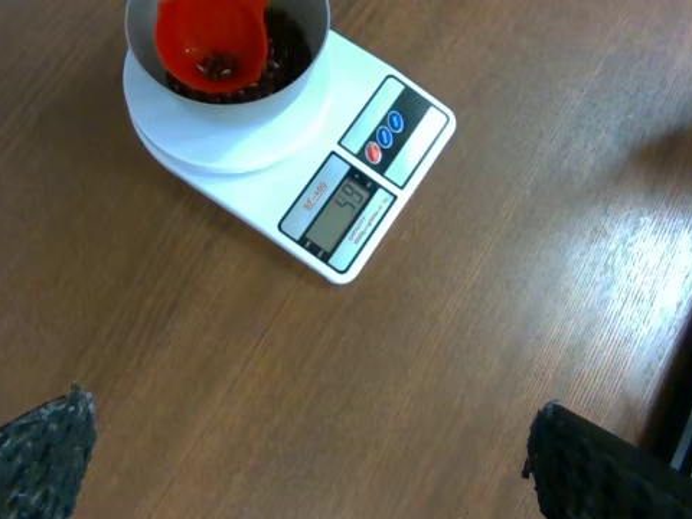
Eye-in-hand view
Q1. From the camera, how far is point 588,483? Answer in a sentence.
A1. Its depth is about 8.2cm.

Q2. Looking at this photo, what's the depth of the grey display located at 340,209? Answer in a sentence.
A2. That's 32.0cm.

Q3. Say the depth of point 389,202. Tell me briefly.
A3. 32.7cm.

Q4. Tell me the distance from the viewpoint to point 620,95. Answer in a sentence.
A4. Point 620,95 sits about 37.7cm away.

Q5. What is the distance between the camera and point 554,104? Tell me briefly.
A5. Looks like 37.1cm.

